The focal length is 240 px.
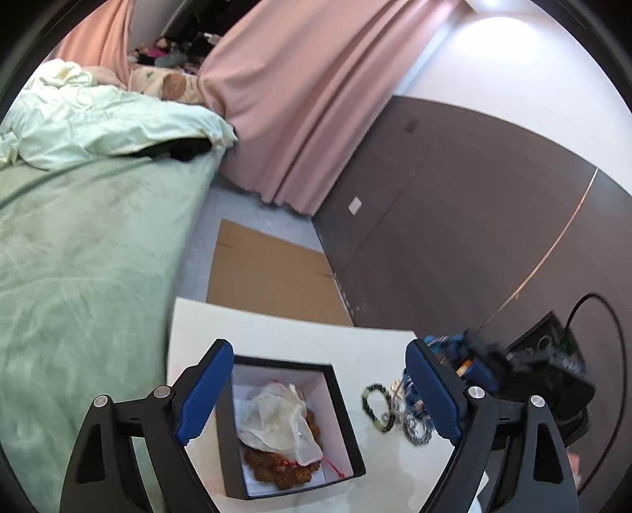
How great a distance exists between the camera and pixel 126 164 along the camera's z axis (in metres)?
0.355

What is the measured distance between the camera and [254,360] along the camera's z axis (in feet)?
0.614

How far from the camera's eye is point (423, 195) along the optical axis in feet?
3.173

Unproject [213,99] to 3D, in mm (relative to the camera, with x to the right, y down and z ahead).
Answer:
(-576, -972, 1003)

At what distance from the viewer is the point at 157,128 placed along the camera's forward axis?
1.425 feet

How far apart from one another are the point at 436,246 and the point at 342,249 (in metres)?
0.627

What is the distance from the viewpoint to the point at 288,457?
154 millimetres

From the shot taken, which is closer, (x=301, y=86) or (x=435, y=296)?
(x=435, y=296)

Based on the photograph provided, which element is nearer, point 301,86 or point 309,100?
point 301,86

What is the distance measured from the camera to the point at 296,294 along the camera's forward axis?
1097mm

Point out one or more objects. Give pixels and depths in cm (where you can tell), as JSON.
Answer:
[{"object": "open black box", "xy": [344, 414], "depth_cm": 18.9}, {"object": "white pouch", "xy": [277, 418], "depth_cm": 17.9}, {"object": "green bed", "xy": [79, 257]}]

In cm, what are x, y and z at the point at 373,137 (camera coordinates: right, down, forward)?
(36.9, -91.2, 140.9)

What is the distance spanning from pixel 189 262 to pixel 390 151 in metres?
1.190

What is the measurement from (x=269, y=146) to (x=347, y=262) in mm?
858

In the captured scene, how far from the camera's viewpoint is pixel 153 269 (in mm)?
253

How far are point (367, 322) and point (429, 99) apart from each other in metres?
1.329

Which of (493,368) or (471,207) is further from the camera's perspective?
(471,207)

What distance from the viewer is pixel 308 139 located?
1.361m
